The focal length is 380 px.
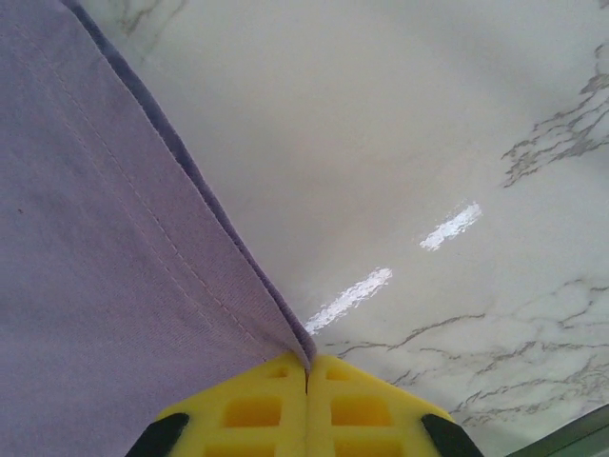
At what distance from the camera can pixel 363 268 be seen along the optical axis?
0.133 meters

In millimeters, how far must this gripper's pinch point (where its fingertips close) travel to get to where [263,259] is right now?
51

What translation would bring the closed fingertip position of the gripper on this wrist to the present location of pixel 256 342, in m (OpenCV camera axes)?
(-0.018, 0.003, 0.039)

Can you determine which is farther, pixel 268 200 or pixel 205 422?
pixel 268 200

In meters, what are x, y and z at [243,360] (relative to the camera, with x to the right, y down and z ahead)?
(-0.023, 0.047, 0.138)

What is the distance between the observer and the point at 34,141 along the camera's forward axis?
0.123 metres

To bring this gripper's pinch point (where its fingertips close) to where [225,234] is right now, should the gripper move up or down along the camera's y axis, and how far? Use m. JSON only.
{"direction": "up", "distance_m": 0.035}

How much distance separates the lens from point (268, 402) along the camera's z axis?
7.0cm

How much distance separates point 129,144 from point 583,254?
0.519 ft

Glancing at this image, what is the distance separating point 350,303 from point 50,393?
12.6 centimetres

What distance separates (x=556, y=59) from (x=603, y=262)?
0.070 meters

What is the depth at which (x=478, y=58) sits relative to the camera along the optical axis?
0.113 metres

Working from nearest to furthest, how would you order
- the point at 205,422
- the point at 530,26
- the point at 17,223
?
the point at 205,422, the point at 530,26, the point at 17,223

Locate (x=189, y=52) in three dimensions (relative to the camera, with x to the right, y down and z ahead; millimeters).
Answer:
(-36, -56, 117)

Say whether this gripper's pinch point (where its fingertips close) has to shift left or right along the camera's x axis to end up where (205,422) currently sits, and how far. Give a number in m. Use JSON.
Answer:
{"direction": "left", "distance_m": 0.017}

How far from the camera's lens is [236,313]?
0.132 m

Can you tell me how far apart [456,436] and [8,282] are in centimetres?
15.4

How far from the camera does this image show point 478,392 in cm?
14.5

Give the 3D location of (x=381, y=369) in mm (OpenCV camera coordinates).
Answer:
(30, 53, 144)

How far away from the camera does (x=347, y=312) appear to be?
0.454 ft

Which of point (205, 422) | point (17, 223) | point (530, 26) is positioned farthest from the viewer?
point (17, 223)

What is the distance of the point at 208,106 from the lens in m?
0.121

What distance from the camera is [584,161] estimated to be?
119 mm

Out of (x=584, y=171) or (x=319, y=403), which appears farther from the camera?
(x=584, y=171)

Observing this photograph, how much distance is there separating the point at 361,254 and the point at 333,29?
0.238 ft

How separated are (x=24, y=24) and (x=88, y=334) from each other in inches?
4.20
